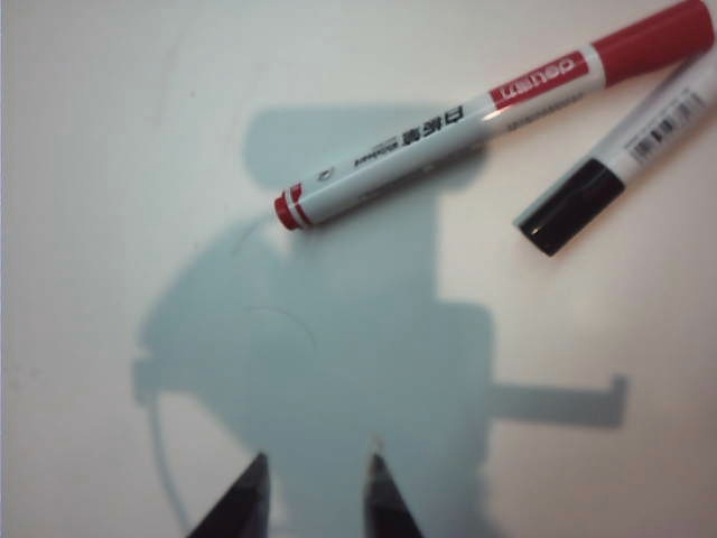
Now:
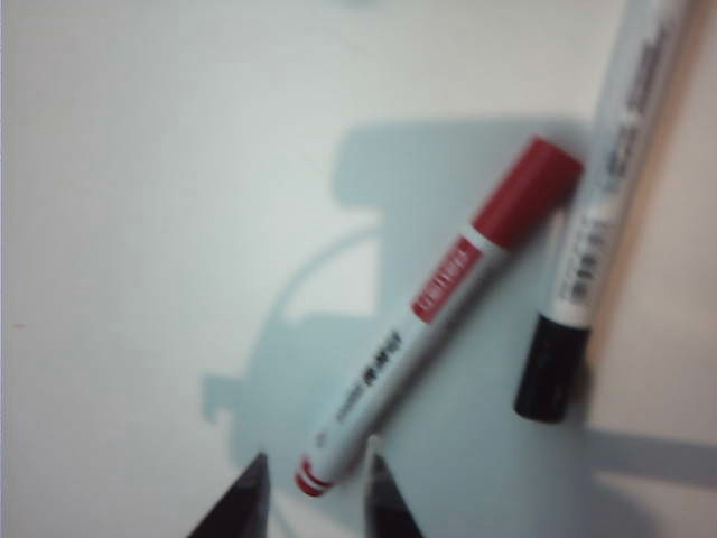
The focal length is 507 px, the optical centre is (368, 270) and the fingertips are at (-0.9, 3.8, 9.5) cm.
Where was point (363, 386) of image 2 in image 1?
[400, 144]
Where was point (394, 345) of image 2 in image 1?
[454, 118]
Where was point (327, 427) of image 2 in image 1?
[337, 166]
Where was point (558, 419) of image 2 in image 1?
[553, 253]
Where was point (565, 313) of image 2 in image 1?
[619, 162]
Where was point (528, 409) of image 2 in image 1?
[532, 233]
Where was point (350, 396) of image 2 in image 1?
[381, 149]
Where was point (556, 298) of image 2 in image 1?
[619, 147]
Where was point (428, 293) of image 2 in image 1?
[516, 85]
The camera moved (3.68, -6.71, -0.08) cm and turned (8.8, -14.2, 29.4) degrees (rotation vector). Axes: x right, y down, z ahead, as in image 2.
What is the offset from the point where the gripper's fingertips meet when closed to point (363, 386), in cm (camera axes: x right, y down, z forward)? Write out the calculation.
Same point in image 1: (400, 144)
Lens distortion: small
With the camera's turn undone = (400, 144) rotated by (-8.8, 14.2, -29.4) degrees = (474, 187)
Disparity in y = 187 - 386 = -199 px
Pixels from centre = 187 - 270 = -83 px
Depth = (focal length × move down - pixels from centre × move ahead) / disparity = (507 × (-6.71) - (-83) × (-0.08)) / (-199) = (-3401.97 - 6.64) / (-199) = -3408.61 / (-199) = 17.1 cm
Right of the camera = (x - centre x) × depth / focal length = (363 - 368) × 17.1 / 507 = -0.2 cm
Down from the camera = (y - centre y) × depth / focal length = (386 - 270) × 17.1 / 507 = 3.9 cm
Offset = (right, down, depth) - fingertips = (-0.2, 3.9, 17.1) - (-0.9, 3.8, 9.5) = (0.7, 0.1, 7.6) cm
Between the fingers? no
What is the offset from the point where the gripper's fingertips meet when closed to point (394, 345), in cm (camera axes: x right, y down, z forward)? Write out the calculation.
Same point in image 1: (454, 118)
Lens distortion: small
With the camera's turn undone = (454, 118) rotated by (-8.8, 14.2, -29.4) degrees = (509, 136)
Disparity in y = 136 - 345 = -209 px
Pixels from centre = 136 - 270 = -134 px
Depth = (focal length × move down - pixels from centre × move ahead) / disparity = (507 × (-6.71) - (-134) × (-0.08)) / (-209) = (-3401.97 - 10.72) / (-209) = -3412.69 / (-209) = 16.3 cm
Right of the camera = (x - centre x) × depth / focal length = (394 - 368) × 16.3 / 507 = 0.8 cm
Down from the camera = (y - centre y) × depth / focal length = (345 - 270) × 16.3 / 507 = 2.4 cm
Offset = (right, down, depth) - fingertips = (0.8, 2.4, 16.3) - (-0.9, 3.8, 9.5) = (1.7, -1.4, 6.8) cm
Between the fingers? no
